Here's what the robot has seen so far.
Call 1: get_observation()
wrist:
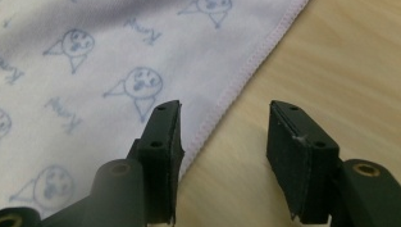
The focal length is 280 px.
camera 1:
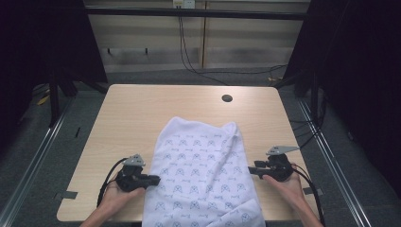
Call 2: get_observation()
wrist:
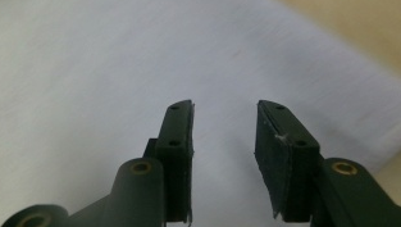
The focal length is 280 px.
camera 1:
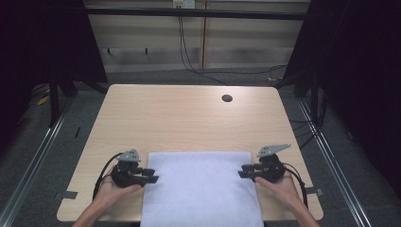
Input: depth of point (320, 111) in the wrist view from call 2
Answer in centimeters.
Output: roughly 15.0 centimeters
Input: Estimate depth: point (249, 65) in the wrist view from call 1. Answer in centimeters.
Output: roughly 13.6 centimeters
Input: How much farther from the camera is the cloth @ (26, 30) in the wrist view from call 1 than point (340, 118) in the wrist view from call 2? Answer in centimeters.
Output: 2.9 centimeters
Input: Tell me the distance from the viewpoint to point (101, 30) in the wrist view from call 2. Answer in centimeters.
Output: roughly 22.6 centimeters
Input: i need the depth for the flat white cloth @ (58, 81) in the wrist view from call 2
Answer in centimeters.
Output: roughly 21.4 centimeters
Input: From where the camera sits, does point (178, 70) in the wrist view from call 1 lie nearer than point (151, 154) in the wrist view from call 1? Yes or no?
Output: no
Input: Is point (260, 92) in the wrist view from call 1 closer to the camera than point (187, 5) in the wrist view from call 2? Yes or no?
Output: yes
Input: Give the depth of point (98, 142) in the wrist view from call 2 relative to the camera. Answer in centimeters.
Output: roughly 18.1 centimeters
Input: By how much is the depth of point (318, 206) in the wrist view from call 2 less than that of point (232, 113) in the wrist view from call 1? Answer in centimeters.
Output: 5.8 centimeters
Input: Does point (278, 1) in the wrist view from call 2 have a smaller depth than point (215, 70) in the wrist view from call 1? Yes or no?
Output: no
